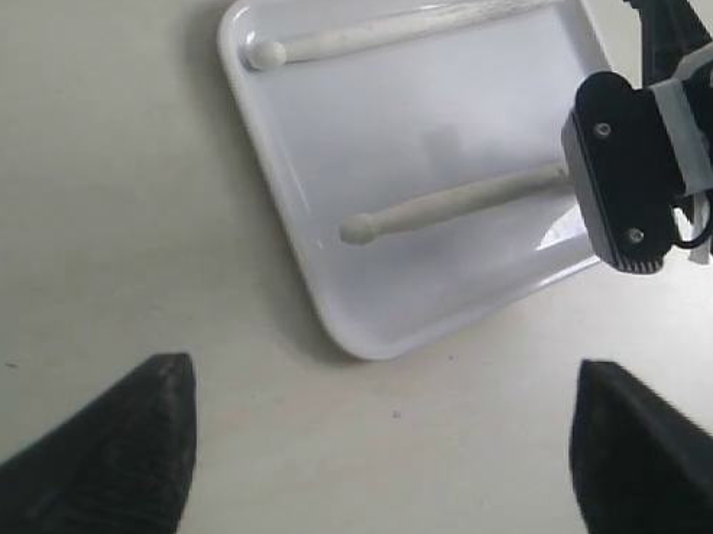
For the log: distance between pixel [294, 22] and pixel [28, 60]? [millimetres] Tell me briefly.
It's about 129 millimetres.
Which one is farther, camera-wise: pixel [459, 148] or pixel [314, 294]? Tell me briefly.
Pixel [459, 148] is deeper.
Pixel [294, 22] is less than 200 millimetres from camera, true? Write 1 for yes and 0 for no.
0
